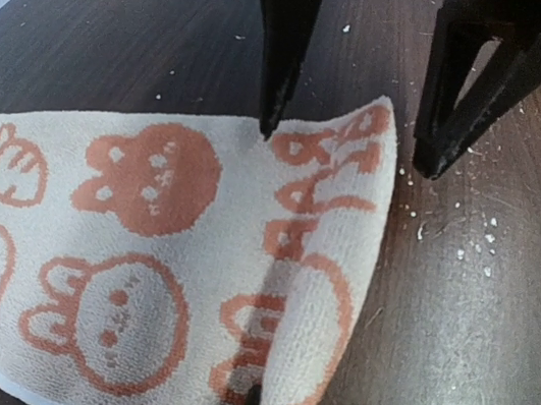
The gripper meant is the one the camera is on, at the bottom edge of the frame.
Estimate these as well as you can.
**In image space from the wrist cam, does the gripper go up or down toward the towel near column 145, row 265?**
Up

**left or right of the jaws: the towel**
Left

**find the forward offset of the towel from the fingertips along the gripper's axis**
Roughly 38 millimetres

